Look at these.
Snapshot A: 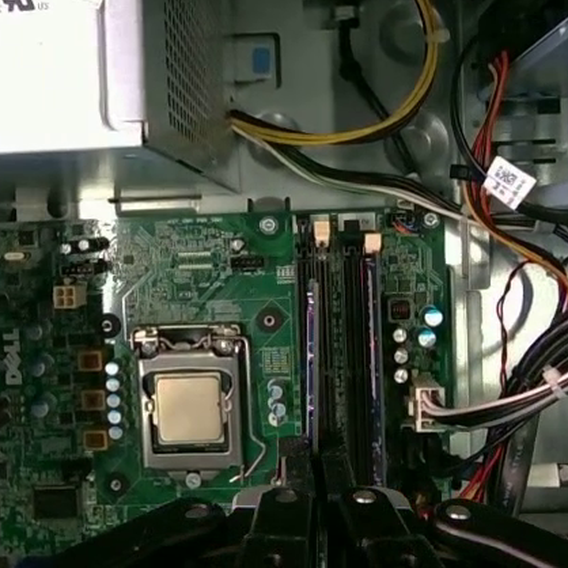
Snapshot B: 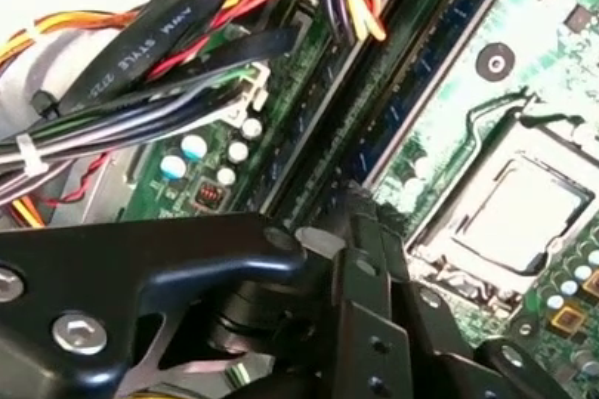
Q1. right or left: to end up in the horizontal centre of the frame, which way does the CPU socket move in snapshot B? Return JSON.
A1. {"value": "left"}

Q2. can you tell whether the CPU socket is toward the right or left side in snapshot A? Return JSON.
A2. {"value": "left"}

